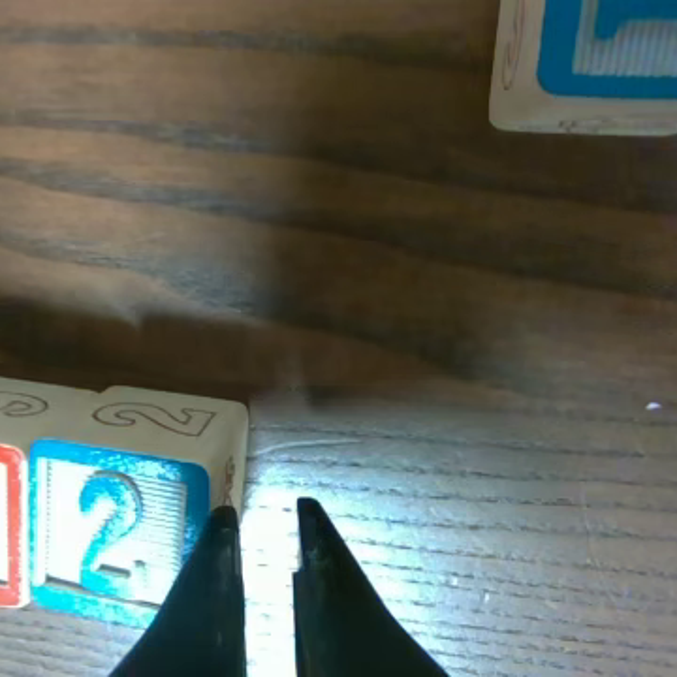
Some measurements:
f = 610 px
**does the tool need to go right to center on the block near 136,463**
no

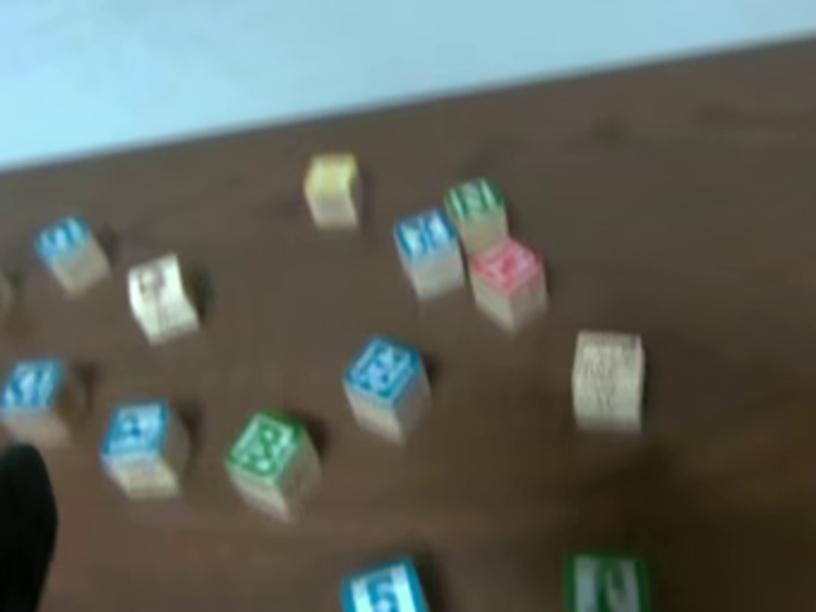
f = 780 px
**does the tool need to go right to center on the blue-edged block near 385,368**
no

